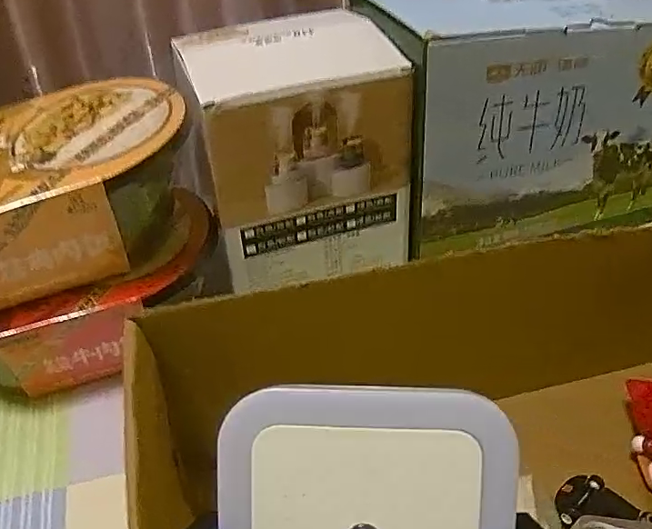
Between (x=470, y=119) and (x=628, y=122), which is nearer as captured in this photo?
(x=470, y=119)

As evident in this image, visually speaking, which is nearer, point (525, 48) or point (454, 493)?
point (454, 493)

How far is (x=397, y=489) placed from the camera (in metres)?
0.128

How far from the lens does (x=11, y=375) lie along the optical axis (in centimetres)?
41.3

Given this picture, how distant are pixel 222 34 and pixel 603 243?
11.35 inches

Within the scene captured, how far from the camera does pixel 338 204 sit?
444mm

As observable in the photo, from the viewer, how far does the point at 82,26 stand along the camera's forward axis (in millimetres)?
1261

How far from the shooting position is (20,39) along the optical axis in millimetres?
1171

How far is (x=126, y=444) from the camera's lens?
0.258 m

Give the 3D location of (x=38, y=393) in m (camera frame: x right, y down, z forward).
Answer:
(-0.199, 0.083, 0.432)

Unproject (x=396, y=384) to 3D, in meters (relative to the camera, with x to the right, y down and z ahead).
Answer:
(0.040, 0.069, 0.386)

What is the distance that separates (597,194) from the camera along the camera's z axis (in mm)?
514

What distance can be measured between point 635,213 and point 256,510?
1.681ft

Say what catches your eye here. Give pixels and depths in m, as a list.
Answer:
- white square night light (365, 525): 0.128 m
- open cardboard box (411, 294): 0.344 m
- checked cloth (20, 456): 0.407 m
- light-blue milk case (552, 112): 0.448 m
- white product box (293, 149): 0.407 m
- black clip (580, 495): 0.341 m

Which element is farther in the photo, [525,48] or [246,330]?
[525,48]

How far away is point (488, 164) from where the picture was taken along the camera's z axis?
1.495 ft

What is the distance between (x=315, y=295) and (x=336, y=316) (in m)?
0.019

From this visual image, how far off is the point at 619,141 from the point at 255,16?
3.267 feet
